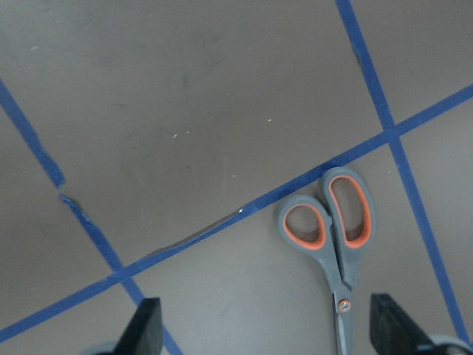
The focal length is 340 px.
Say how far the tool tip is from the blue tape grid at (392,133). (Unit: m) 0.180 m.
